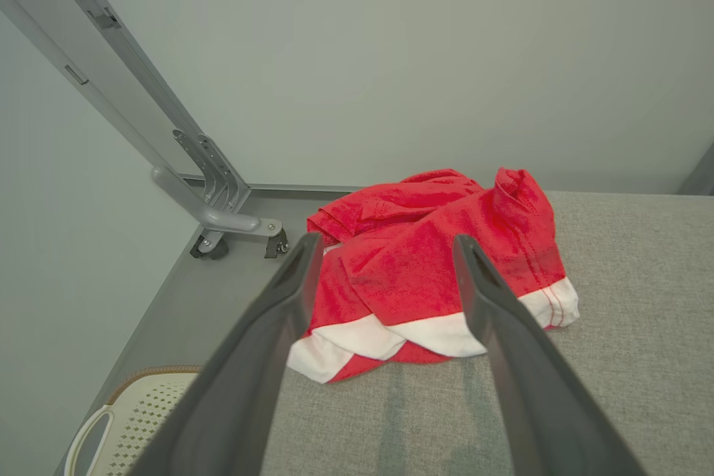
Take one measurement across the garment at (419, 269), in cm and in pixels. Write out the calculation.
Actual size: about 14.7 cm
Edges: (402, 181), (438, 362)
Apparent size = sqrt((438 - 402)^2 + (362 - 181)^2) = 185 px
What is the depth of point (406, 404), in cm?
21.2
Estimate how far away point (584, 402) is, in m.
0.059
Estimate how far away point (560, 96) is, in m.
0.466
